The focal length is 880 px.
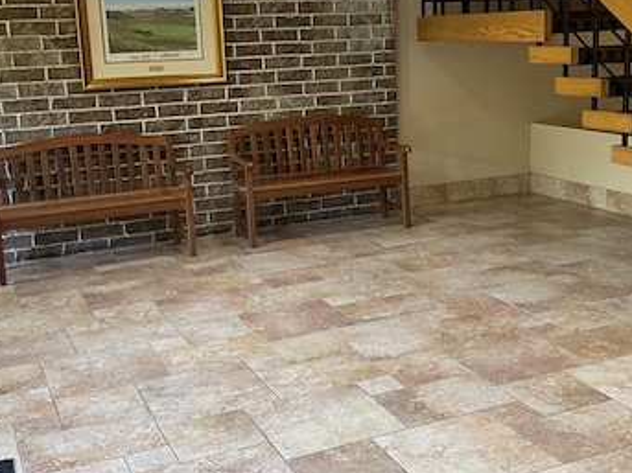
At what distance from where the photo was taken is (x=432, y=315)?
4546 millimetres

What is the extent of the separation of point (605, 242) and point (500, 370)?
2.41 meters

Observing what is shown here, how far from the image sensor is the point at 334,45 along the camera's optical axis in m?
6.67

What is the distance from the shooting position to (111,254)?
6.15m

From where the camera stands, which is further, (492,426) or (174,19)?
(174,19)

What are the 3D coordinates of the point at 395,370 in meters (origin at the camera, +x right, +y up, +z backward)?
(0.35, -0.58, -3.87)

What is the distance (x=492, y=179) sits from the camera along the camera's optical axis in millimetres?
7463

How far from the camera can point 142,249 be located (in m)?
6.26

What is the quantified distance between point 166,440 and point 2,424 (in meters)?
0.71

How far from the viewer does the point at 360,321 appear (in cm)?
452

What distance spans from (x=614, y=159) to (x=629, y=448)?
212cm

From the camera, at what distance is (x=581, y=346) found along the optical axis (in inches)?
158

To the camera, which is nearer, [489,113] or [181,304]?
[181,304]

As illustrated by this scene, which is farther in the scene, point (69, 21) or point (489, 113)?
point (489, 113)

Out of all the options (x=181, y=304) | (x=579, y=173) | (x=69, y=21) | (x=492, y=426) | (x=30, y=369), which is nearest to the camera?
(x=492, y=426)

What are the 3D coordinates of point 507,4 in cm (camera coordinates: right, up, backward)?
(160, 194, -716)

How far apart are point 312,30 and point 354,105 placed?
67cm

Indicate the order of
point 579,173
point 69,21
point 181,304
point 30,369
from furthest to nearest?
point 579,173, point 69,21, point 181,304, point 30,369

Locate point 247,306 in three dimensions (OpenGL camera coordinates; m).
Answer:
(-0.37, -0.38, -4.86)

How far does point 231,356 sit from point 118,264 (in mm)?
2003

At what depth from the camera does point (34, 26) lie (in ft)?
19.3

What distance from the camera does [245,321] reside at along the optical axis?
182 inches

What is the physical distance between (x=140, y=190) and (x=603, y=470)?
12.6 feet
